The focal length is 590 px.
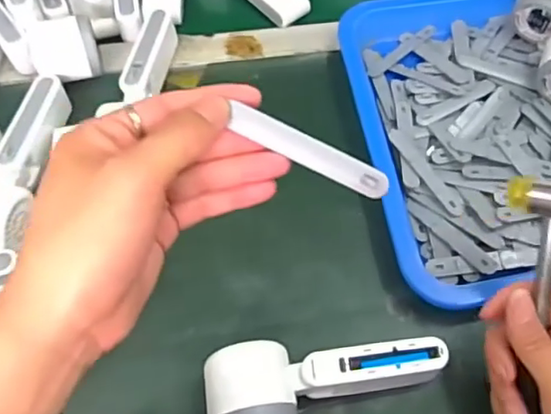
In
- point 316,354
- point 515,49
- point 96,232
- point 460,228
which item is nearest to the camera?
point 96,232

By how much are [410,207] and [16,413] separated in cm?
33.6

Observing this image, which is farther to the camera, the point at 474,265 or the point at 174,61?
the point at 174,61

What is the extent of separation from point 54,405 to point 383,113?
1.219ft

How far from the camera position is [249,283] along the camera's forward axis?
0.501 m

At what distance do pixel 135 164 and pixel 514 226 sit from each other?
33.7 cm

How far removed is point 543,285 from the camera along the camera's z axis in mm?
368

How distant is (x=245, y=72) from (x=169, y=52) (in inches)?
3.01

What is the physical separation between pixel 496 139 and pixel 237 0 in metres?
0.352

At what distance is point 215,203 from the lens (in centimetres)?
32.0

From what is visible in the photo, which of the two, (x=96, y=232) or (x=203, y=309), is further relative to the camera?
(x=203, y=309)

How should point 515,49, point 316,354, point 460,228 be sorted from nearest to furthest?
point 316,354
point 460,228
point 515,49

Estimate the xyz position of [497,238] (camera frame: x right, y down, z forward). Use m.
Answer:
(0.183, 0.026, 0.471)

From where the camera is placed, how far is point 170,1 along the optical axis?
62.6cm

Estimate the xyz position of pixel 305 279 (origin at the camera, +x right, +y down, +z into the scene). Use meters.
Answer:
(0.026, 0.060, 0.498)

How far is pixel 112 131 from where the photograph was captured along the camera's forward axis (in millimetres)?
283

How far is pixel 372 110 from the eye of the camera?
0.520 metres

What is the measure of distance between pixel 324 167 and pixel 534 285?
0.175 m

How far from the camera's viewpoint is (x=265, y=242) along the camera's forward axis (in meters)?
0.507

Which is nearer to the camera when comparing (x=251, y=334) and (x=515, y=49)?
(x=251, y=334)

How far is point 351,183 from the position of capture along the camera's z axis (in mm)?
300

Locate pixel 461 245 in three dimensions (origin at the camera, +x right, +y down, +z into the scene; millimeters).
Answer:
(151, 31, 468)

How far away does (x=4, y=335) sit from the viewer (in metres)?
0.253
